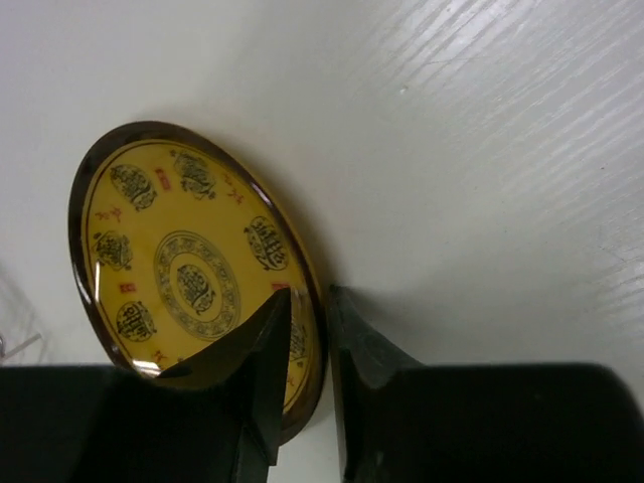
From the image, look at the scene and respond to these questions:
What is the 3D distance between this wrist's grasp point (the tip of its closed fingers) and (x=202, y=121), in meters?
0.081

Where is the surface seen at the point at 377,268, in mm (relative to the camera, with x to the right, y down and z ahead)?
(19, 8, 139)

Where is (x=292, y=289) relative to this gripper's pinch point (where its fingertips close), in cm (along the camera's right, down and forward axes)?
(-0.6, -0.3, -0.2)

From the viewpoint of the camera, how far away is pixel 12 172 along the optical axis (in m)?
0.240

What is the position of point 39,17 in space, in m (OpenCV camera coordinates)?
(-0.134, -0.107, 0.186)

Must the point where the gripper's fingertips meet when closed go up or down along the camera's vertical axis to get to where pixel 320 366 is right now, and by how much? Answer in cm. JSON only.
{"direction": "down", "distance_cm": 2.7}

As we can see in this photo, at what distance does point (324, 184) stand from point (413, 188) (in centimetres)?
3.1

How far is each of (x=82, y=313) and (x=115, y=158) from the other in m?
0.134

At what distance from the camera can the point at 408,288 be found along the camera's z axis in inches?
5.34

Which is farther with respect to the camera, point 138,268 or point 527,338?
point 138,268

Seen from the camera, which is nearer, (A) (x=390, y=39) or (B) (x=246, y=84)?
(A) (x=390, y=39)

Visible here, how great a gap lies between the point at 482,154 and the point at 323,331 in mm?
80

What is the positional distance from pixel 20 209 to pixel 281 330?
0.754 feet

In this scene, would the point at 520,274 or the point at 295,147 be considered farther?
the point at 295,147

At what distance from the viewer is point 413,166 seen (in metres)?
0.123

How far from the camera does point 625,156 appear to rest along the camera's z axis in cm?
9.7

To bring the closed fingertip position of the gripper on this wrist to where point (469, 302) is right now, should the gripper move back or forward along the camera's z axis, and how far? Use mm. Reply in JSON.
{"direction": "back", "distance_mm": 22}

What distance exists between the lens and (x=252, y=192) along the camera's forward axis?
0.141 m

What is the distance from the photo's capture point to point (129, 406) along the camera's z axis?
1.36 inches

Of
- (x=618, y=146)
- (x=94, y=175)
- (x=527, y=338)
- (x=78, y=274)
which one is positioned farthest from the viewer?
(x=78, y=274)

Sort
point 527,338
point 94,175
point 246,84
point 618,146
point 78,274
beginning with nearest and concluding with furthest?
point 618,146 < point 527,338 < point 246,84 < point 94,175 < point 78,274

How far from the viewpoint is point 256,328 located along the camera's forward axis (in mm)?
101

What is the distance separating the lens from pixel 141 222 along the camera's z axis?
17.7 centimetres

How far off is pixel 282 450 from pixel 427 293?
118 millimetres

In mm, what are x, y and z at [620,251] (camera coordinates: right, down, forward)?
(78, 2, 103)

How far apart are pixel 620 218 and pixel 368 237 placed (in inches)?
2.79

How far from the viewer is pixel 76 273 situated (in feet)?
0.664
